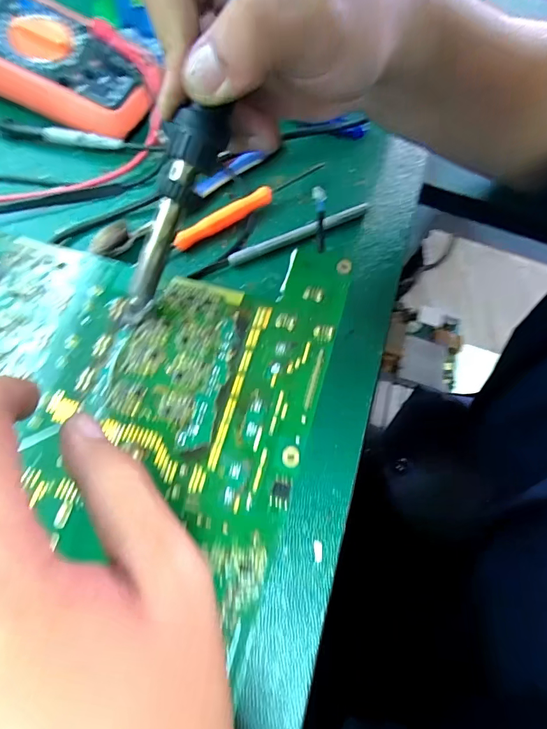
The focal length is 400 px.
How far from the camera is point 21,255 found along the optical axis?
0.677ft

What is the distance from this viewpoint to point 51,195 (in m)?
0.29

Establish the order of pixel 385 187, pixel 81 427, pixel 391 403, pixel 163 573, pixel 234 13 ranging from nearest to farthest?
pixel 163 573
pixel 81 427
pixel 234 13
pixel 385 187
pixel 391 403

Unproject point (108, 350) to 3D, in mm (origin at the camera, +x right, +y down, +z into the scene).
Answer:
(-79, -5, 189)

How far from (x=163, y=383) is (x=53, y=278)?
0.08m

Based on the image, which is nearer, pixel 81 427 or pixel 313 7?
pixel 81 427

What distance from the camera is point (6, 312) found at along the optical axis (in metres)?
0.19

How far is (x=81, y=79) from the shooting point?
0.30 meters

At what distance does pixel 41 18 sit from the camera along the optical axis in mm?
315

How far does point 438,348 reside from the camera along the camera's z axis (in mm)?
969

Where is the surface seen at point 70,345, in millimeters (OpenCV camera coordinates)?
(-98, -7, 190)

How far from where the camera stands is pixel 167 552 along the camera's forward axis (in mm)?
93

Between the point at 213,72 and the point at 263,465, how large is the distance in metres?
0.15

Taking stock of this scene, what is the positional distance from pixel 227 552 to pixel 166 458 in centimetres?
4.8

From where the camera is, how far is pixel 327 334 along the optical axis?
0.19m

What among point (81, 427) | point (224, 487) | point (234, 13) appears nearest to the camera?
point (81, 427)

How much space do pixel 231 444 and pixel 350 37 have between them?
15.9 cm

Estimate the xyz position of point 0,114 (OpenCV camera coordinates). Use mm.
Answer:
(-205, -183, 312)

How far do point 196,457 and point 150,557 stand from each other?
0.08 m

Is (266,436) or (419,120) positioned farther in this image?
(419,120)

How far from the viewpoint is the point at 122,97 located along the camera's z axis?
306 mm

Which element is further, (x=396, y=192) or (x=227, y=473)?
(x=396, y=192)
